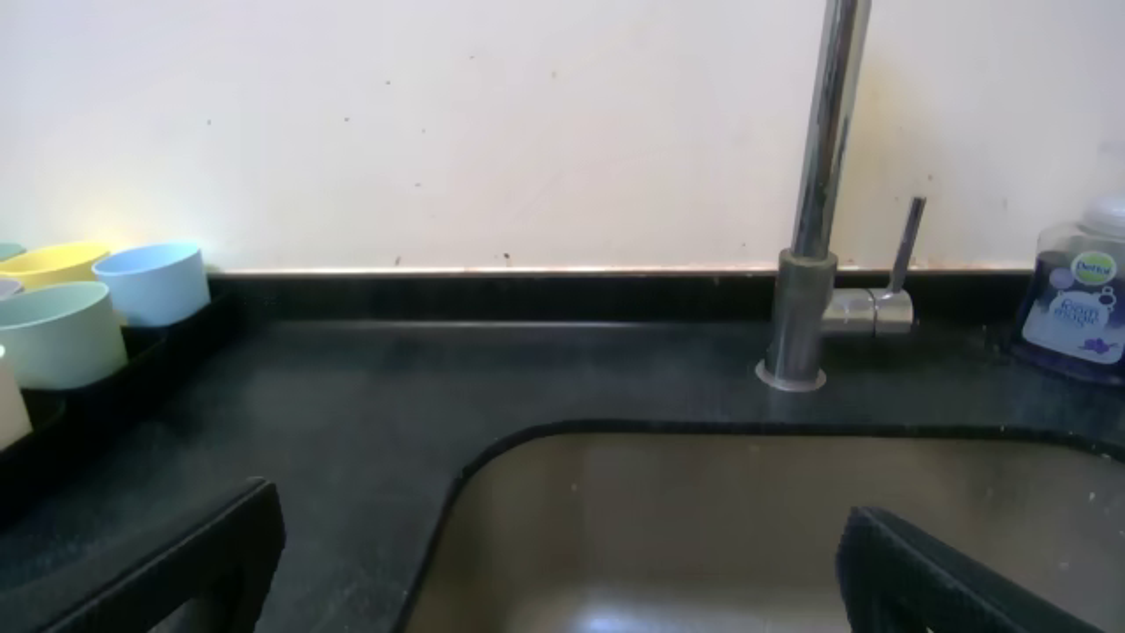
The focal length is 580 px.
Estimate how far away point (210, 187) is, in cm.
50.9
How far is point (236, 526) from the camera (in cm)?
8.5
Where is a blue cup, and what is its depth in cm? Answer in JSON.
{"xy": [153, 275], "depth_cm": 45.6}
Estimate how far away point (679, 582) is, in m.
0.437
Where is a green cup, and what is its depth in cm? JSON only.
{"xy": [60, 333], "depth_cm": 38.0}
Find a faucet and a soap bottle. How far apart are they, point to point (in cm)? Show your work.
Faucet: at (818, 310), depth ≈ 38.9 cm
Soap bottle: at (1067, 336), depth ≈ 41.6 cm
Gap across the image ≈ 19.6 cm
Depth gap = 41.6 − 38.9 = 2.7 cm
Total distance = √(gap across the image² + depth gap²) = √(19.6² + 2.7²) = 19.8 cm
